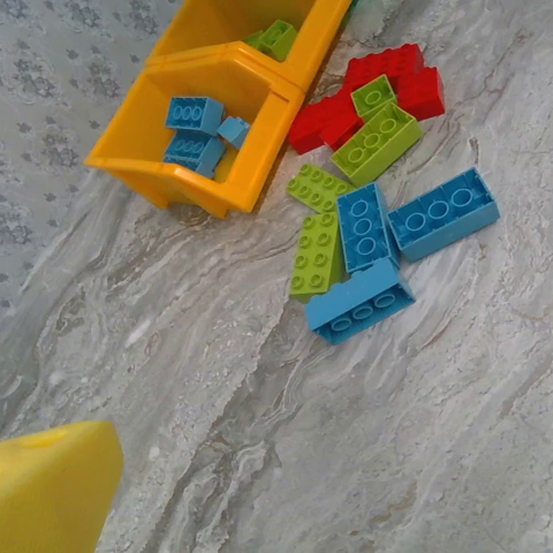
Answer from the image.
Relative to where the gripper currently aims, the smaller blue lego located at (234,129) lies 9.8 cm left and 1.6 cm up.
For the fingertips to be even with the blue brick located at (375,293), the arm must advance 17.2 cm.
The lime brick located at (391,131) lies roughly 27.9 cm from the fingertips.
Compared with the fingertips, the blue brick located at (375,293) sits off to the side by 2.0 cm right.
The gripper's remaining advance to be level with the smaller blue lego located at (234,129) is 35.6 cm.
